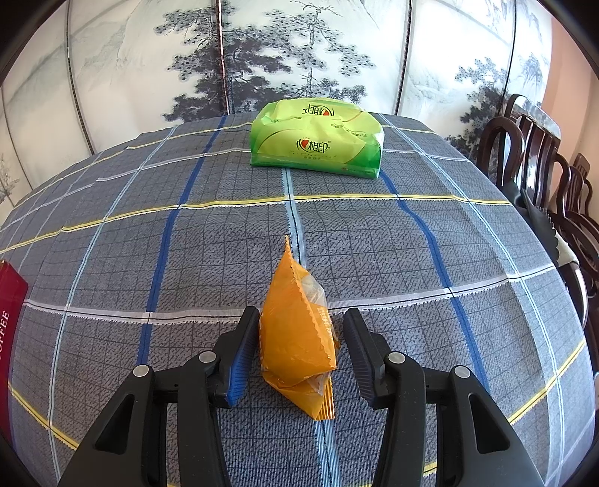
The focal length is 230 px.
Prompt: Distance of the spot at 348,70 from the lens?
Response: 45.4 centimeters

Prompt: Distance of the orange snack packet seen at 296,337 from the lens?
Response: 8.2 centimeters

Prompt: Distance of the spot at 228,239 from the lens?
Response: 16.6 centimeters

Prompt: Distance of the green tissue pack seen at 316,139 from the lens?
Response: 19.8 centimeters

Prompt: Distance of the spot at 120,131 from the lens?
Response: 44.9 centimeters

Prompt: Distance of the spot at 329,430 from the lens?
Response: 8.8 centimeters

